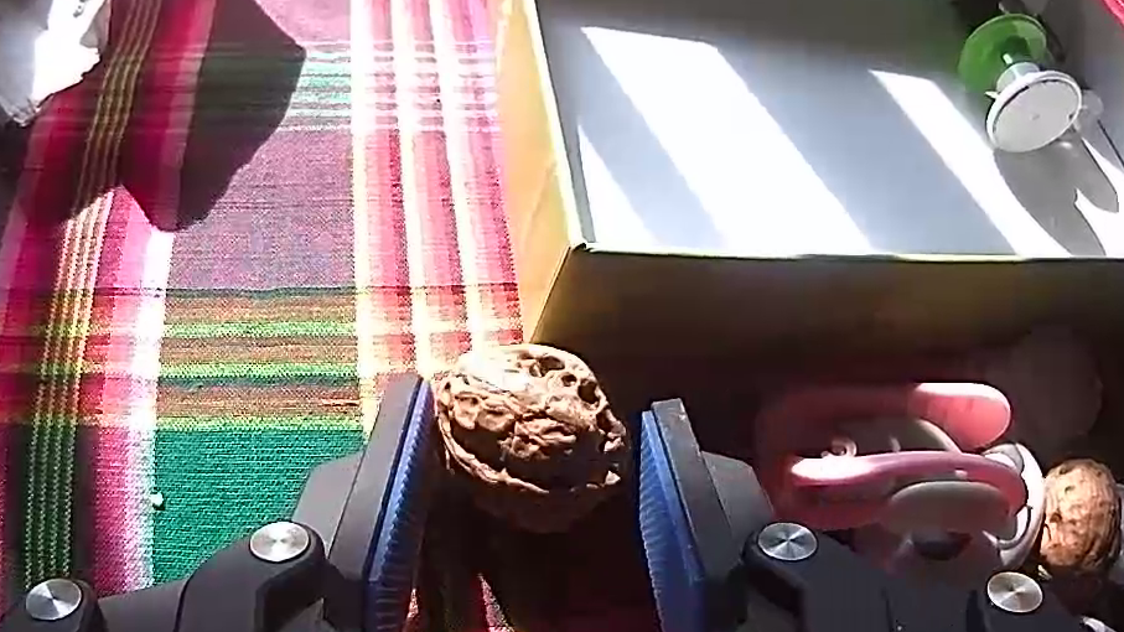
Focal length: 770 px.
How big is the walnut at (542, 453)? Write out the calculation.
True span ≈ 3.0 cm
Opposite edges: (474, 351), (582, 514)
Apparent span = √((582 - 474)² + (514 - 351)²) = 196 px
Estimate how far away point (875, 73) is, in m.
0.21
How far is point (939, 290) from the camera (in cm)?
13.0
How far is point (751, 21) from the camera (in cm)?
21.3
